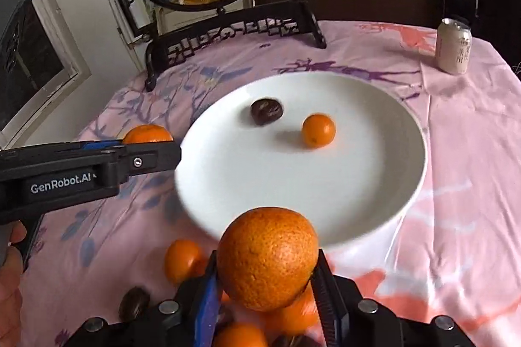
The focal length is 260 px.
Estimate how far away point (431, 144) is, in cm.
24.9
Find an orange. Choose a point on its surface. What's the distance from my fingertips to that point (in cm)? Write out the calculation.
Where the fingertips would meet: pixel (271, 263), depth: about 12.9 cm
Orange: pixel (268, 264), depth: about 10.0 cm
Ahead = object depth - fingertip depth = 10.0 - 12.9 = -2.9 cm
Right of the fingertips: about -0.2 cm
Down from the fingertips: about -0.8 cm
Total distance = sqrt(ahead^2 + right^2 + down^2) = sqrt((-2.9)^2 + (-0.2)^2 + (-0.8)^2) = 3.0 cm
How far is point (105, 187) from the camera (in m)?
0.089
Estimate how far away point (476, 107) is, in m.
0.267
